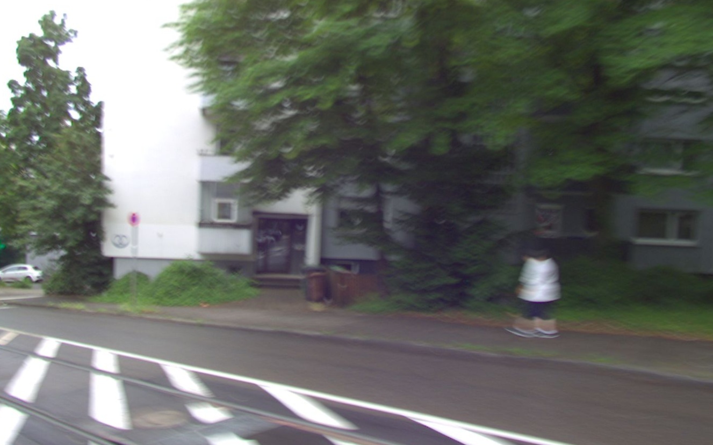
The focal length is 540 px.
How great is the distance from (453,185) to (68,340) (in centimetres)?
863

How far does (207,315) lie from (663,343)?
1005 centimetres

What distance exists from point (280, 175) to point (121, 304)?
7.70 m

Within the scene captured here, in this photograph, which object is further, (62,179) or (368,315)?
(62,179)

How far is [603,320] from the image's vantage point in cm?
1104

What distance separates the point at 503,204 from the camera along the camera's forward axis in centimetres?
1307

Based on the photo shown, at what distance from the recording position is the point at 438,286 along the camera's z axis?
1329 cm

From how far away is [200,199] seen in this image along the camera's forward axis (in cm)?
2038

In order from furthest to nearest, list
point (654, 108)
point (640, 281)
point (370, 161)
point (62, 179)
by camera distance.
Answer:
point (62, 179) → point (640, 281) → point (370, 161) → point (654, 108)

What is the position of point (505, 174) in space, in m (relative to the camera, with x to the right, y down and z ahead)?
(3.03, -0.94, 11.63)

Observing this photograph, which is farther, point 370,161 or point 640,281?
point 640,281

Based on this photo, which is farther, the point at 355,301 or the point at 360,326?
the point at 355,301

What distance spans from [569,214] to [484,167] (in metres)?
12.1

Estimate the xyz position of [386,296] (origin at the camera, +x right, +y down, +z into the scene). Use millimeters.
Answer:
(759, 1930, 14439)

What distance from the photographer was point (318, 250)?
21.1 meters

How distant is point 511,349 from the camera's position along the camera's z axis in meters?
8.67

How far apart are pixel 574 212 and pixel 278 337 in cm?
1612

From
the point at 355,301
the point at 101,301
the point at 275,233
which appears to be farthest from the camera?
the point at 275,233

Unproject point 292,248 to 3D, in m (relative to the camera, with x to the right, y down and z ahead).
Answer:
(-2.71, 1.06, 22.33)

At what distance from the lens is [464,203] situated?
1231 centimetres

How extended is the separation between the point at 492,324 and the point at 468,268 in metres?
1.93

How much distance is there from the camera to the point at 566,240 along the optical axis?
69.7ft

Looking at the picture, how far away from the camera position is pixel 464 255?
12.7m
